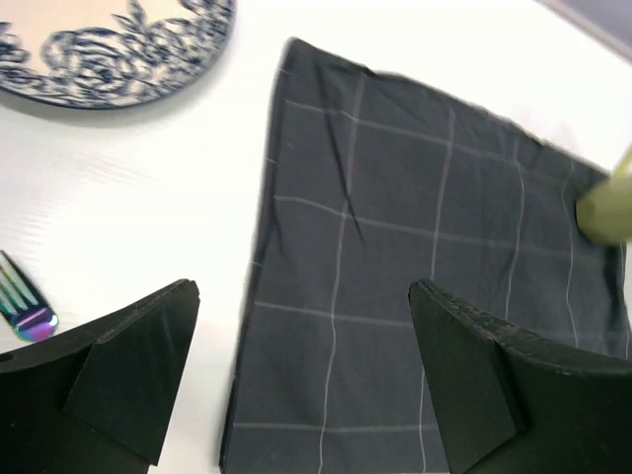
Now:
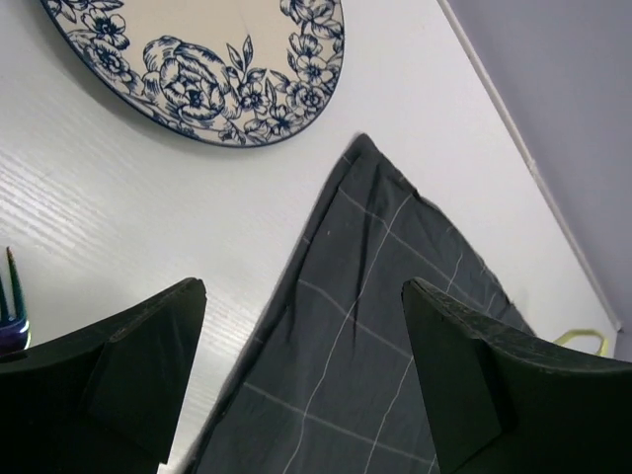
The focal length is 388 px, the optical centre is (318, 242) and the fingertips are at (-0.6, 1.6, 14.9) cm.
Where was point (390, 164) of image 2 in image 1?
[328, 54]
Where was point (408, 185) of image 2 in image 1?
[355, 66]
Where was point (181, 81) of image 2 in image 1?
[86, 66]
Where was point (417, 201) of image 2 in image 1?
[375, 80]
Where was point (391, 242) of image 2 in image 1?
[363, 130]
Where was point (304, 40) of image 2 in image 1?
out of view
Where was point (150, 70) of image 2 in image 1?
[54, 68]
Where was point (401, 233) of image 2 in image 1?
[372, 117]
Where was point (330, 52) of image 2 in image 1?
out of view
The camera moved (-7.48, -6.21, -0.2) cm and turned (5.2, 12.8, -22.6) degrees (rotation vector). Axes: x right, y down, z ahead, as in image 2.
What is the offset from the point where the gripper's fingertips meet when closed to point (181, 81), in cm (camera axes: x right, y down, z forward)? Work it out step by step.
Match in image 1: (86, 66)
Lens distortion: small
Corrected for the turn = (86, 66) rotated by (-5.2, -12.8, 22.6) degrees = (62, -16)
Disparity in x = 62 − 181 = -119 px
Pixels from centre = 62 − 318 = -256 px
Depth = (focal length × move right − pixels from centre × move ahead) / disparity = (388 × (-7.48) − (-256) × (-0.2)) / (-119) = (-2902.24 − 51.2) / (-119) = -2953.44 / (-119) = 24.8 cm
Right of the camera ≈ -8.9 cm
Down from the camera ≈ -10.4 cm
From the fingertips = (right, down, depth) − fingertips = (-8.9, -10.4, 24.8) − (-0.6, 1.6, 14.9) = (-8.3, -12.0, 9.9) cm
Would closing now pinch that exact spot? no
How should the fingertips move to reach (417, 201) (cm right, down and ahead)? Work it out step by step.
Match in image 1: (375, 80)
Lens distortion: small
Corrected for the turn = (375, 80) rotated by (-5.2, -12.8, 22.6) degrees = (338, 138)
Disparity in x = 338 − 417 = -79 px
Pixels from centre = 338 − 318 = 20 px
Depth = (focal length × move right − pixels from centre × move ahead) / disparity = (388 × (-7.48) − 20 × (-0.2)) / (-79) = (-2902.24 − (-4)) / (-79) = -2898.24 / (-79) = 36.7 cm
Right of the camera = (x − centre x) × depth / focal length = (417 − 318) × 36.7 / 388 = 9.4 cm
Down from the camera = (y − centre y) × depth / focal length = (201 − 242) × 36.7 / 388 = -3.9 cm
From the fingertips = (right, down, depth) − fingertips = (9.4, -3.9, 36.7) − (-0.6, 1.6, 14.9) = (10.0, -5.5, 21.8) cm
Would closing now pinch that exact spot? no
